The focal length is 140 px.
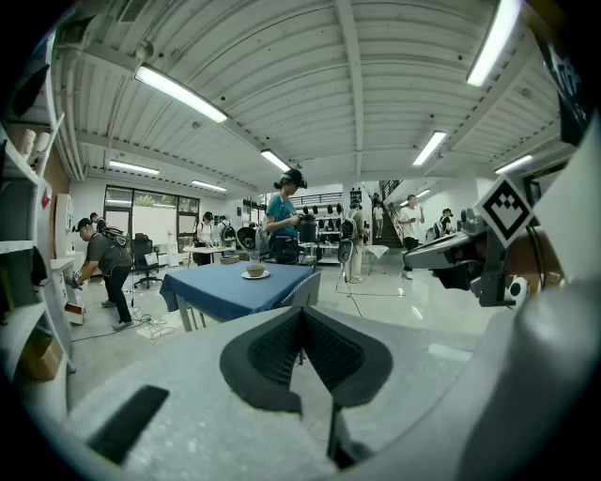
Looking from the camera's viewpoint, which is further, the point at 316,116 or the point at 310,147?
the point at 310,147

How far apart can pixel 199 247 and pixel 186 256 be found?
2.619 m

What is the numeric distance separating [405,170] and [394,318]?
4384 mm

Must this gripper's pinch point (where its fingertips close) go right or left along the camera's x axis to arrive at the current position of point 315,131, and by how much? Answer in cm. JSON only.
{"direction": "right", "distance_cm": 26.4}

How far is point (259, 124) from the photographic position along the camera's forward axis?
2025 mm

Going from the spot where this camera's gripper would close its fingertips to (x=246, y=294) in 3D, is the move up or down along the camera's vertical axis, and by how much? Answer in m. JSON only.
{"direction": "down", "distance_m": 0.171}

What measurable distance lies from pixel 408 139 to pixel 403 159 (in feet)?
3.323

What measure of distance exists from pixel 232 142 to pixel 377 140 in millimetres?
2998

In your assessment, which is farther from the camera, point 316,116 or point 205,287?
point 316,116

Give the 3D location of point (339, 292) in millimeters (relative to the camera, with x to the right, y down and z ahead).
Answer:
(655, 924, 2270)

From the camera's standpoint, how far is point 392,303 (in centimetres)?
170.4

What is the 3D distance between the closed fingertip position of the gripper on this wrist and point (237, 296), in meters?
0.491

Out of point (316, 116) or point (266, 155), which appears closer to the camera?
point (316, 116)

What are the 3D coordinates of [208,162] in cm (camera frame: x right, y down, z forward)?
(-239.7, -196.7, 308.8)

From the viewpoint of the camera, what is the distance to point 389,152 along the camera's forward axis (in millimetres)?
2836

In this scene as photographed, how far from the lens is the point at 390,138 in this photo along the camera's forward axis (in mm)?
2288

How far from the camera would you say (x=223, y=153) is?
2799mm

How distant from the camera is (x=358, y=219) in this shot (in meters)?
2.649

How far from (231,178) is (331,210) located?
133.61 inches

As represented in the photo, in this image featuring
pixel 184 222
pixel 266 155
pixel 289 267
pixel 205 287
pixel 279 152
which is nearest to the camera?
pixel 205 287

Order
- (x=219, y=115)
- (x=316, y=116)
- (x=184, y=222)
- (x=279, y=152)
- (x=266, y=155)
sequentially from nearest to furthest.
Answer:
(x=219, y=115)
(x=316, y=116)
(x=266, y=155)
(x=279, y=152)
(x=184, y=222)

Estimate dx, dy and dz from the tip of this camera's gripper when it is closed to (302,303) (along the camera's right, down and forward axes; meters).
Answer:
(0.002, 0.244, 0.497)

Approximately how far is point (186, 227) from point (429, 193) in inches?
387.27

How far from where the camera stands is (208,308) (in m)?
0.526

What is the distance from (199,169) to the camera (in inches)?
124.44

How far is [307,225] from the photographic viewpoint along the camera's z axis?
1.091 m

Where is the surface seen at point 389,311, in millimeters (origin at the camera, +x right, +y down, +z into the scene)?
(1137, 945, 1537)
